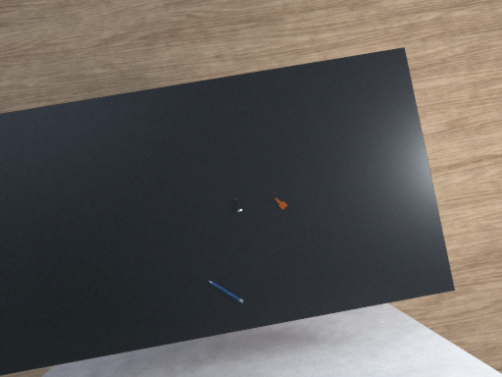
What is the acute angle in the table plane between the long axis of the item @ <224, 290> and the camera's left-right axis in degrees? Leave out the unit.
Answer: 32
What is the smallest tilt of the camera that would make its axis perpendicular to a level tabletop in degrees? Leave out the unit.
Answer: 4
